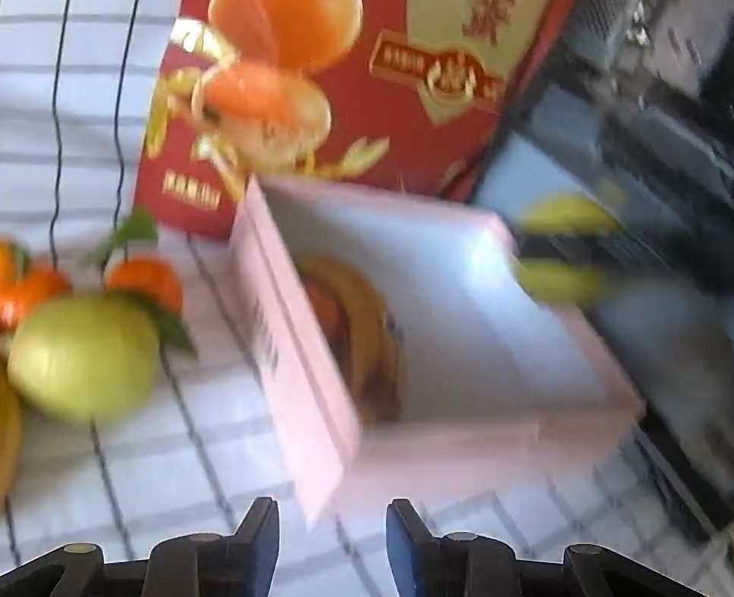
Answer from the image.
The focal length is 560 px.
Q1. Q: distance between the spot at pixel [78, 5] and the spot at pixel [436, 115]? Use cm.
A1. Around 25.1 cm.

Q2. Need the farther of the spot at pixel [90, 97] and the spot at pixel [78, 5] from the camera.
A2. The spot at pixel [90, 97].

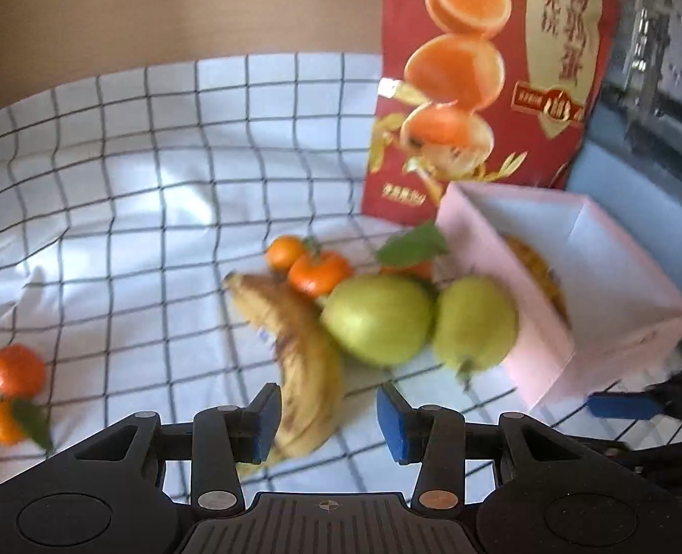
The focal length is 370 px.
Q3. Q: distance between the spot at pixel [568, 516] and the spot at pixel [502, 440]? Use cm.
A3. Around 3.5 cm.

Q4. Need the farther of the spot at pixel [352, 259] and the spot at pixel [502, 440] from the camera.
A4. The spot at pixel [352, 259].

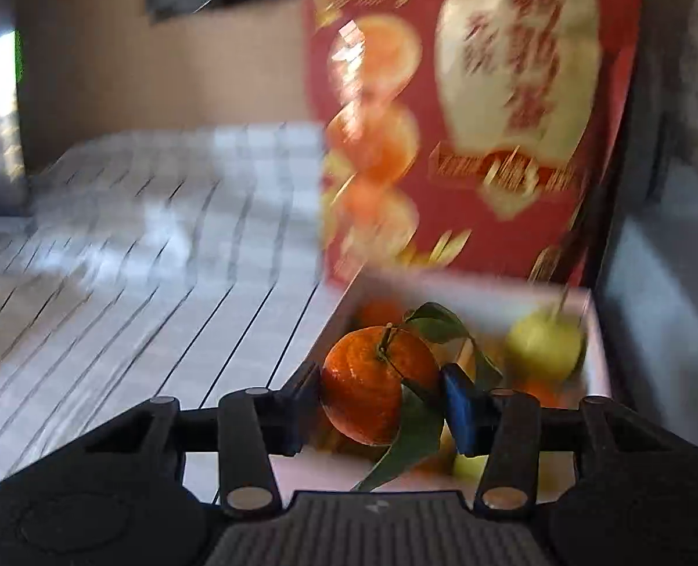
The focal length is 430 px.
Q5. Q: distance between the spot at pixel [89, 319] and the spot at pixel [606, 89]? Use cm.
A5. Around 55.5 cm.

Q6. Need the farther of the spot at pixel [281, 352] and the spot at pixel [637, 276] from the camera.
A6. The spot at pixel [281, 352].

